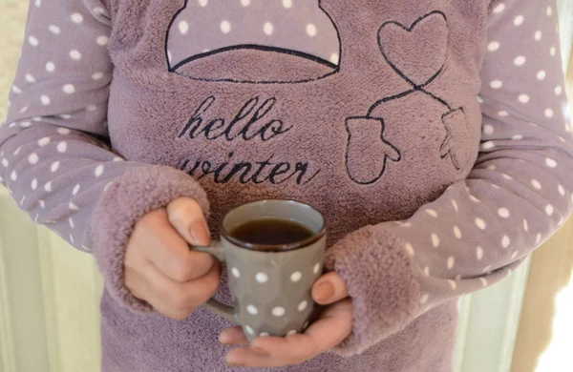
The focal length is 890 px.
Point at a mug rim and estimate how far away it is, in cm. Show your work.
Pixel: (273, 246)
Opposite edges: (221, 233), (326, 231)
Apparent span = √((326 − 221)² + (233 − 231)²) = 105 px
Actual span ≈ 8.3 cm
Distance from the camera = focal length × actual span ÷ apparent span = 890 × 8.3 ÷ 105 = 70.4 cm
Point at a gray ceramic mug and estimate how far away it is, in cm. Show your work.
Pixel: (270, 271)
Opposite edges: (262, 335), (279, 200)
Apparent span = √((279 − 262)² + (335 − 200)²) = 136 px
Actual span ≈ 11.1 cm
Distance from the camera = focal length × actual span ÷ apparent span = 890 × 11.1 ÷ 136 = 72.6 cm
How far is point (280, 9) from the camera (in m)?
0.83
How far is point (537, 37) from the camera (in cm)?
90.4
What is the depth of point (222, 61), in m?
0.83
